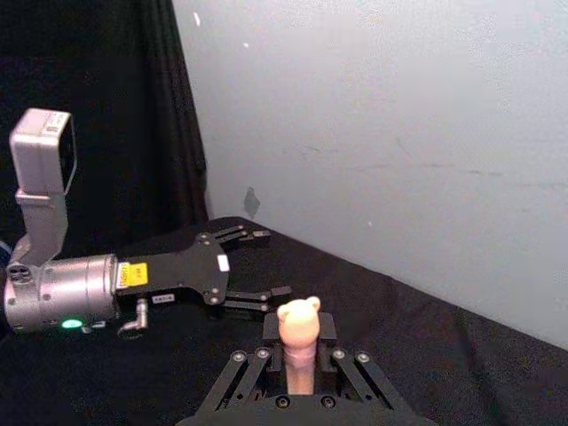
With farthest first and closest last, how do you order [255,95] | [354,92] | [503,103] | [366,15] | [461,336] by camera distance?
[255,95]
[354,92]
[366,15]
[461,336]
[503,103]

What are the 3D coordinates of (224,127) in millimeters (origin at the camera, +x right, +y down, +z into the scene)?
(-132, -200, 813)

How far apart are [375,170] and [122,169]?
64.5 centimetres

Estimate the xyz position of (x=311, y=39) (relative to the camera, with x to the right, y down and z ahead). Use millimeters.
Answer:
(47, -269, 539)

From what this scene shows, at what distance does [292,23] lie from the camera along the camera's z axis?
22.10 inches

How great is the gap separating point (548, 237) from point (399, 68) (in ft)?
0.842

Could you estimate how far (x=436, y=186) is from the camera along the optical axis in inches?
17.43

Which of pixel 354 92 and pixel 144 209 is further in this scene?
pixel 144 209

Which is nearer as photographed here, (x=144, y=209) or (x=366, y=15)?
(x=366, y=15)

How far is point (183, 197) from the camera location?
929 millimetres

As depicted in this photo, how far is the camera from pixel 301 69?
575mm

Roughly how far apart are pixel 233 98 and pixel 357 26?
348mm

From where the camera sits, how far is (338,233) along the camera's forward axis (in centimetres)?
60.9

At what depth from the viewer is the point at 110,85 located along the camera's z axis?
2.690ft

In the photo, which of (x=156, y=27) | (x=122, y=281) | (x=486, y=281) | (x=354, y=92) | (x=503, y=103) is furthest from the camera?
(x=156, y=27)

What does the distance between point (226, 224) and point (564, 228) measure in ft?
2.073

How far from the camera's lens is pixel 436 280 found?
0.478 m

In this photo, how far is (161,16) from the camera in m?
0.833

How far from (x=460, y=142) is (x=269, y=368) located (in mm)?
375

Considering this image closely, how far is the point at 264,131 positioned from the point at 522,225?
0.473m

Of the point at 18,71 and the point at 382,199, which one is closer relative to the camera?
the point at 382,199

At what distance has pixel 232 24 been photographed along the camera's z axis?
2.253 ft

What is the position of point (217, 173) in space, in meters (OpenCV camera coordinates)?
(-0.165, -0.102, 0.904)
